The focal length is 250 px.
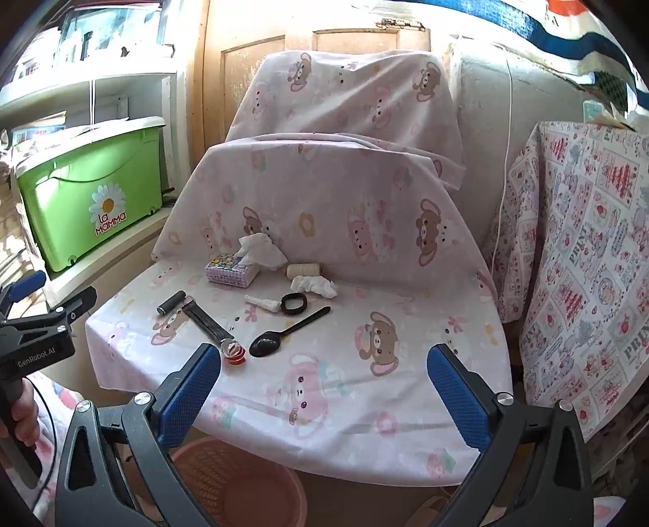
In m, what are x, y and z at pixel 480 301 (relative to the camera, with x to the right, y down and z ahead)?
(0.229, 0.041, 0.312)

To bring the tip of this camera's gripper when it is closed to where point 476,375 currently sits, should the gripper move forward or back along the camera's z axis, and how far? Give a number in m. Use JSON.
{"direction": "back", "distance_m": 0.053}

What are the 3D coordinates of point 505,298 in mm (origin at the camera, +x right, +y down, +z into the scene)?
(304, 43, 338)

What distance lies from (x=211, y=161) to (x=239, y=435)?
37.8 centimetres

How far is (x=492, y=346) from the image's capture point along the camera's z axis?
0.256 meters

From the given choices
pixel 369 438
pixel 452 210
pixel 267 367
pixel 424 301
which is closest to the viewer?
pixel 369 438

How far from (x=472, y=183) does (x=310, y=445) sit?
0.493 metres

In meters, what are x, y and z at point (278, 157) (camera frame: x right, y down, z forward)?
(-0.063, -0.158, 0.310)

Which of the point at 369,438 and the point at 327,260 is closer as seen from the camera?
the point at 369,438

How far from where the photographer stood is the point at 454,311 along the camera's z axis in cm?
31.6

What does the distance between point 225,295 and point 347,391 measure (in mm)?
219

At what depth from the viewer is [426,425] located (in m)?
0.183

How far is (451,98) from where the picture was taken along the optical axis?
324mm

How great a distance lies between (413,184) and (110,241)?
65.5cm

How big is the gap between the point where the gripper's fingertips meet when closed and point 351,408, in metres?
0.116

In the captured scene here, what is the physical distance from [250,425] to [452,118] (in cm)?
52.5

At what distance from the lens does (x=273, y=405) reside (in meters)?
0.203

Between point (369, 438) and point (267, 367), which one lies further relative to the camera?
point (267, 367)

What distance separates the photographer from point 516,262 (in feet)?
1.066

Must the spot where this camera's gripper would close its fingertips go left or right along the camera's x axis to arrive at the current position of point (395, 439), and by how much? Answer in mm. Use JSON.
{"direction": "right", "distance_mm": 60}

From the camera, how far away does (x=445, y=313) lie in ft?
1.027

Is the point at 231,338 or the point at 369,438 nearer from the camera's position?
the point at 369,438

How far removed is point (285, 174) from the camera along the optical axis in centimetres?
31.9

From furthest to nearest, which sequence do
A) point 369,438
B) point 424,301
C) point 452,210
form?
point 424,301
point 452,210
point 369,438

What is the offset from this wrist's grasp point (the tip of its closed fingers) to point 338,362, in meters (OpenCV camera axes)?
(0.014, 0.057, 0.121)

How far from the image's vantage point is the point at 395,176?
28.8 cm

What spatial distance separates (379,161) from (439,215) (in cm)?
10.8
